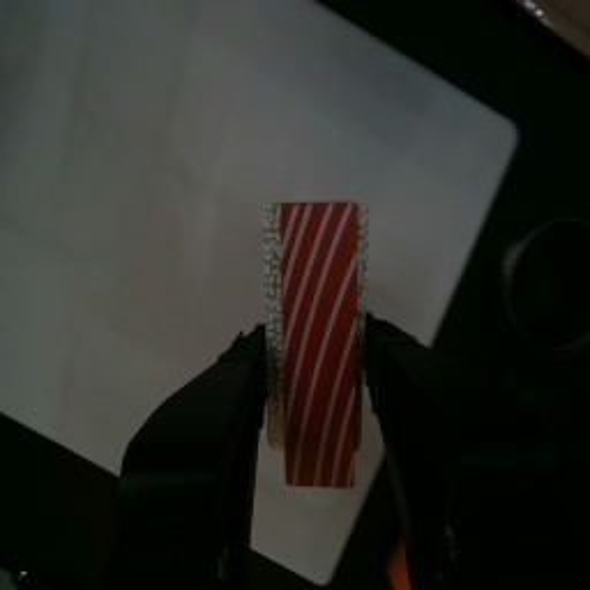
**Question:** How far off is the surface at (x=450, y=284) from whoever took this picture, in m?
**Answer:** roughly 0.217 metres

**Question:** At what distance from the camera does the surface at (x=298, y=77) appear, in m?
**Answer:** roughly 0.205 metres

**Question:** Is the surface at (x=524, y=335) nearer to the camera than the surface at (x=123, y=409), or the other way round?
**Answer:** the surface at (x=524, y=335)

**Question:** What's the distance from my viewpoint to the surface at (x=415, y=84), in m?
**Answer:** roughly 0.203 metres

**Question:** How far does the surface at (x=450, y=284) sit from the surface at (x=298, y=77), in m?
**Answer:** roughly 0.127 metres

